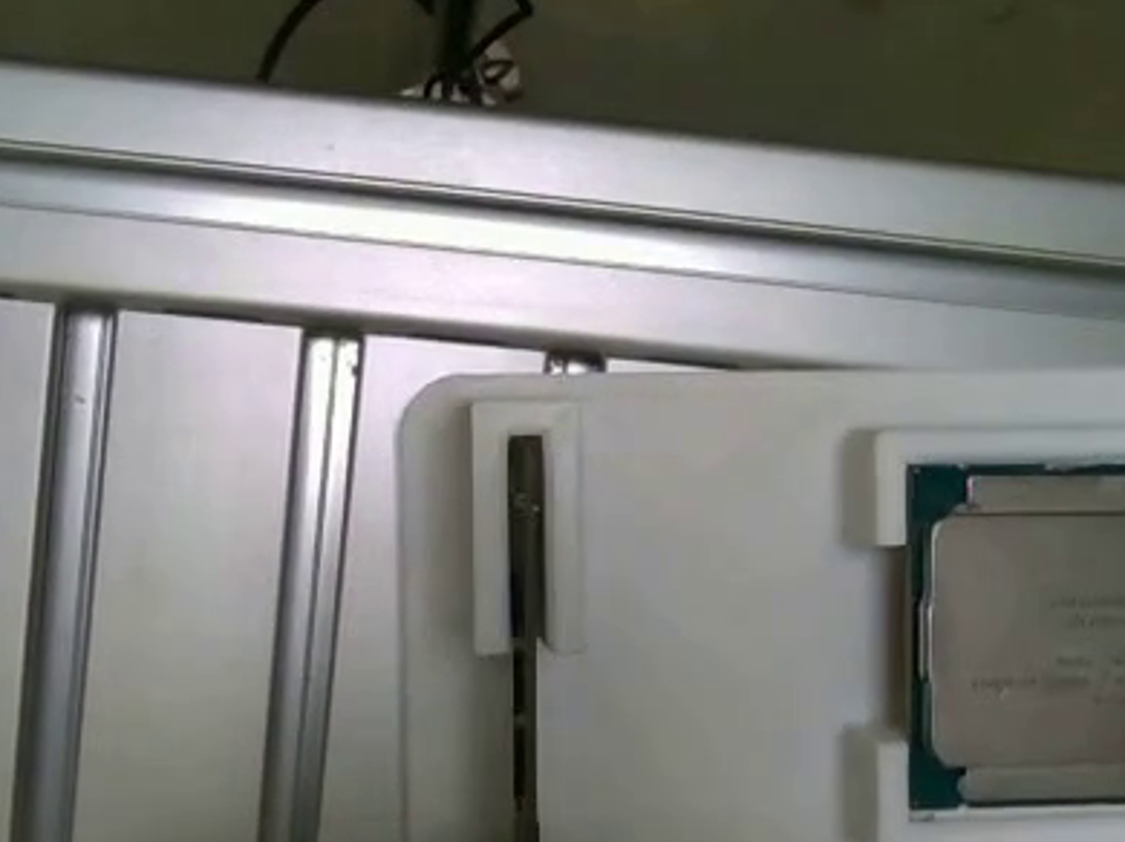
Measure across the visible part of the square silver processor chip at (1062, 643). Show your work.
Real size ~ 3.8 cm
Edges: (1062, 514), (1062, 765)
Size in pixels = 765 - 514 = 251 px
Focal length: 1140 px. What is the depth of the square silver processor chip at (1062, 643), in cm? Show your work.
Distance = focal length * real size / size in pixels = 1140 * 3.8 / 251 = 17.3 cm
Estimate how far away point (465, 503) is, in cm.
17.9
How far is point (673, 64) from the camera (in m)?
1.05
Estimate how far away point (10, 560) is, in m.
0.18
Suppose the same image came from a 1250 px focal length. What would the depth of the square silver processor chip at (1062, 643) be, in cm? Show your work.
Distance = focal length * real size / size in pixels = 1250 * 3.8 / 251 = 18.9 cm
